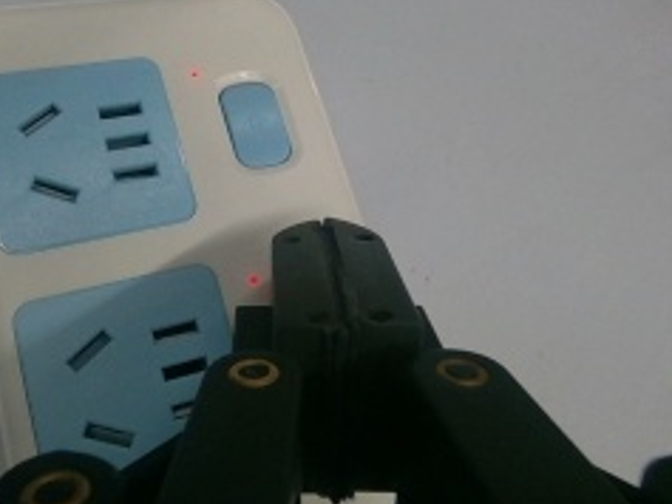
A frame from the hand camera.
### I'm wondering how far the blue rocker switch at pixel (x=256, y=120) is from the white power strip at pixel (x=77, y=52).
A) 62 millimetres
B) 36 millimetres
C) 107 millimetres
B

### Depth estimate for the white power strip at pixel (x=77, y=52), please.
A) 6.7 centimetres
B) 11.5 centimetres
B

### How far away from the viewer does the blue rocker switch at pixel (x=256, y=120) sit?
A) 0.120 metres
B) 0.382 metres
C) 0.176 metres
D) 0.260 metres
A

